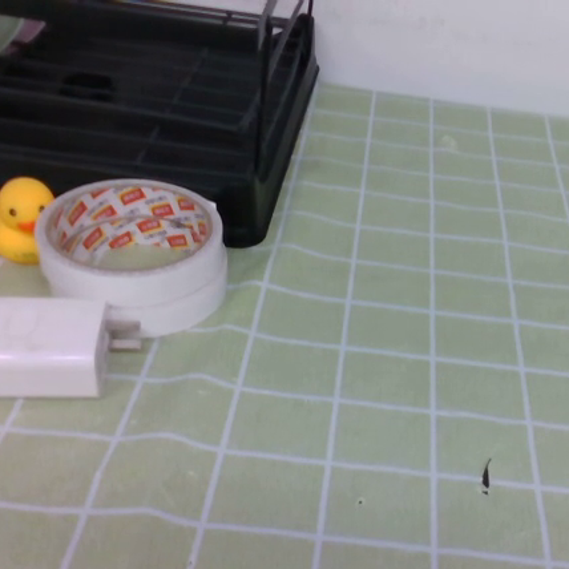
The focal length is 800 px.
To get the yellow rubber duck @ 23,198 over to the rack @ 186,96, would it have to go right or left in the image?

right

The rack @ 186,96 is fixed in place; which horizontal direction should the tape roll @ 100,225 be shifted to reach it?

right

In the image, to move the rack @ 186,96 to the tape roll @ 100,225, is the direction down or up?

down

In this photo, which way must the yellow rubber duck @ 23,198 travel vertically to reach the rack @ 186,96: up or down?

up

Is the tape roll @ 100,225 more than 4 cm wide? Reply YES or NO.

YES

